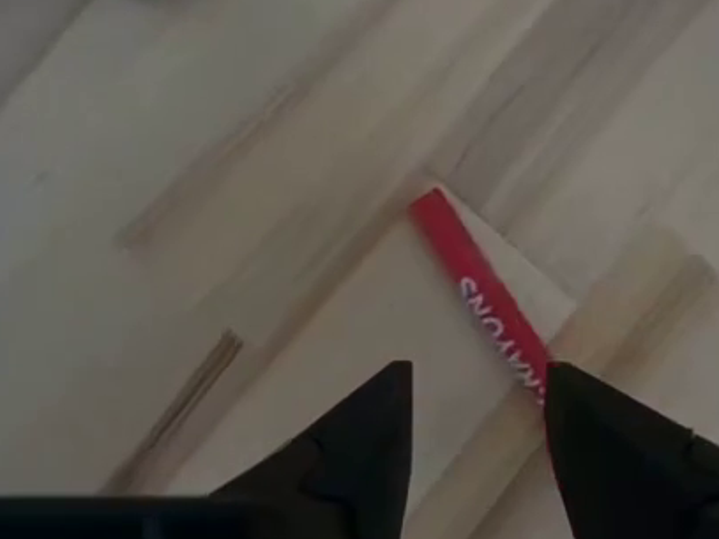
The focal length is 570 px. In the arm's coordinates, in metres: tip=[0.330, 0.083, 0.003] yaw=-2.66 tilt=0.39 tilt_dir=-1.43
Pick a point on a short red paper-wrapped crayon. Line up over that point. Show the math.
Short red paper-wrapped crayon: pixel (483, 303)
Going straight down, the gripper lands at: (475, 385)
Gap right in the image ≈ 0.002 m
Gap up in the image ≈ 0.018 m
Image right, in the arm's axes = (cos(yaw), sin(yaw)) = (cos(-2.66), sin(-2.66)) = (-0.886, -0.463)
Image up, in the arm's axes = (-sin(yaw), cos(yaw)) = (0.463, -0.886)
Move = gap right · image right + gap up · image up = 0.002 · (-0.886, -0.463) + 0.018 · (0.463, -0.886) = (0.007, -0.017) m
New position = tip + move = (0.330, 0.083) + (0.007, -0.017) = (0.337, 0.066) m
Distance to move = √(0.007² + (-0.017)²) = 0.018 m
Lined up already (within 0.02 m)? 0.018 < 0.02, so yes
